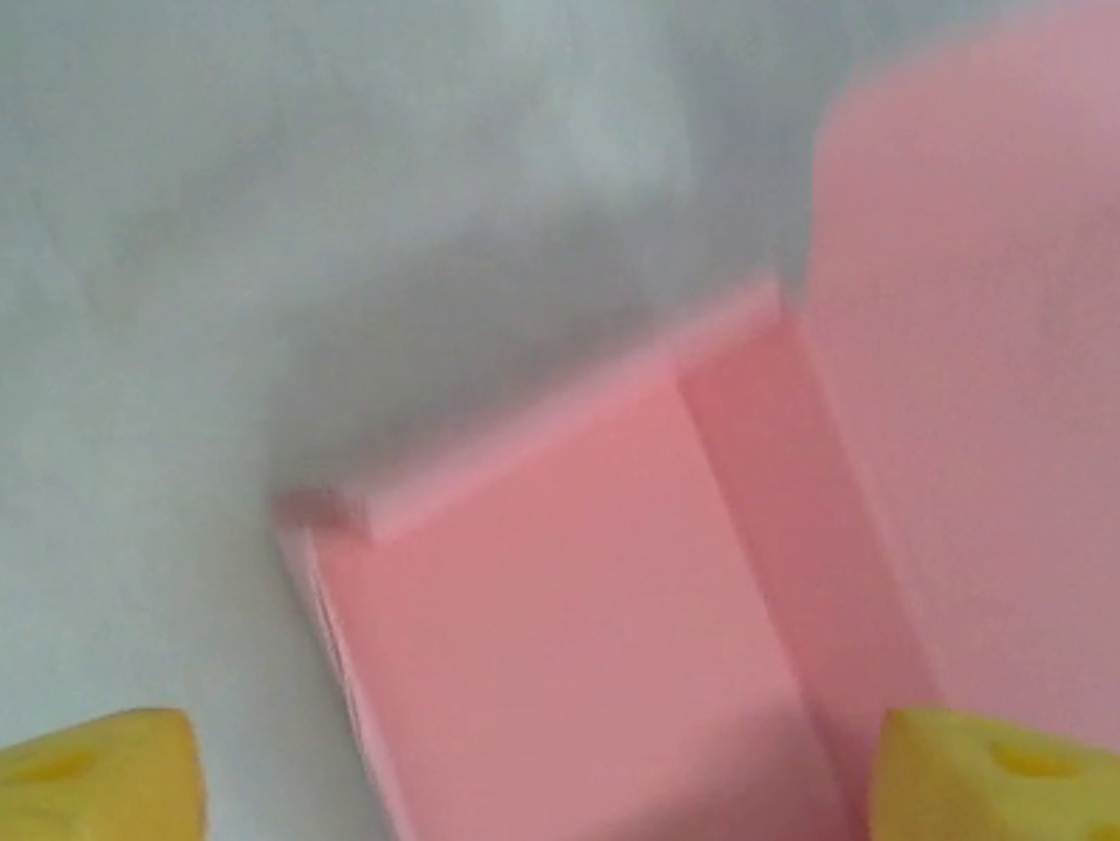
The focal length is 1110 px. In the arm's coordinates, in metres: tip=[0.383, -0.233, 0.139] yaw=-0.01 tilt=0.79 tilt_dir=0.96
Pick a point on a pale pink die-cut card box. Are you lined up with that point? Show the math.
Pale pink die-cut card box: pixel (1079, 458)
Spot straight below the gripper: (188, 652)
Offset right in the image ≈ 0.153 m
Offset up in the image ≈ 0.035 m
Image right, in the arm's axes = (cos(yaw), sin(yaw)) = (cos(-0.01), sin(-0.01)) = (1.000, -0.010)
Image up, in the arm's axes = (-sin(yaw), cos(yaw)) = (0.010, 1.000)
Move = offset right × image right + offset up × image up = 0.153 × (1.000, -0.010) + 0.035 × (0.010, 1.000) = (0.153, 0.033) m
Goal = tip + move = (0.383, -0.233) + (0.153, 0.033) = (0.536, -0.200) m
Distance to move = √(0.153² + 0.033²) = 0.157 m
Lined up (within 0.02 m)? 0.157 ≥ 0.02, so no
